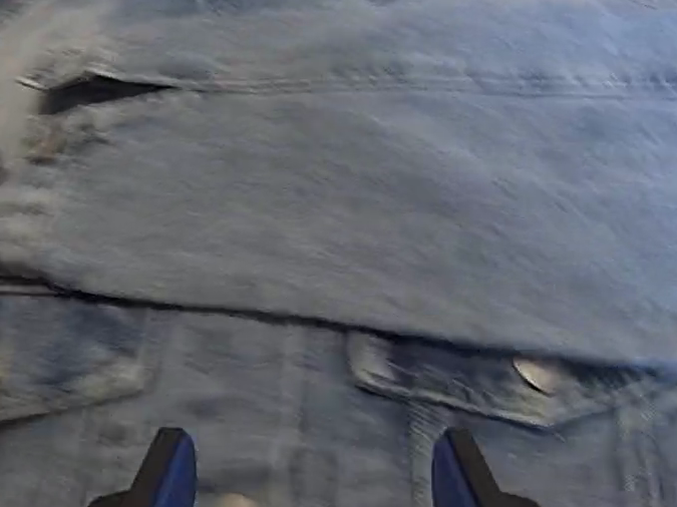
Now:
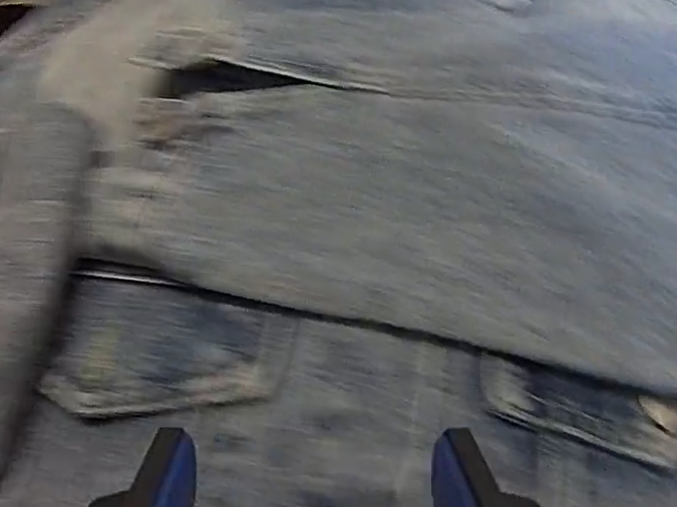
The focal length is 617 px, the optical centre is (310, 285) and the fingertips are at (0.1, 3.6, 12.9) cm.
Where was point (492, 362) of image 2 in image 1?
[358, 338]
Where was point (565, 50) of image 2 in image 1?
[429, 32]
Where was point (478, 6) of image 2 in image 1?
out of view
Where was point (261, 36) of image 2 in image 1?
[135, 47]
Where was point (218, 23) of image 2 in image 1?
[95, 38]
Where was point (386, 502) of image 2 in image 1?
[261, 479]
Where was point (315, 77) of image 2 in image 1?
[185, 81]
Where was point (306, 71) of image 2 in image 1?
[176, 77]
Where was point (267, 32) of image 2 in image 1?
[141, 42]
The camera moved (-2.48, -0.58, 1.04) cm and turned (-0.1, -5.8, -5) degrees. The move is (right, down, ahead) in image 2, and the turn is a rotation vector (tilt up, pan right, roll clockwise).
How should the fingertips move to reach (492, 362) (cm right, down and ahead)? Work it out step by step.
Match in image 1: (358, 338)
Lens distortion: too large to triangulate
Depth by eye ≈ 19.7 cm
Right of the camera ≈ 6.0 cm
Down from the camera ≈ 2.6 cm
Offset = (right, down, depth) − fingertips = (6.0, 2.6, 19.7) − (0.1, 3.6, 12.9) = (5.9, -1.0, 6.8) cm
If I closed now, would that point be between the fingertips? no
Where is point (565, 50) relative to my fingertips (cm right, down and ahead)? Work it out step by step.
Match in image 1: (429, 32)
Lens distortion: too large to triangulate
Depth by eye ≈ 26.0 cm
Right of the camera ≈ 12.1 cm
Down from the camera ≈ -11.2 cm
Offset = (right, down, depth) − fingertips = (12.1, -11.2, 26.0) − (0.1, 3.6, 12.9) = (12.0, -14.8, 13.1) cm
If I closed now, would that point be between the fingertips? no
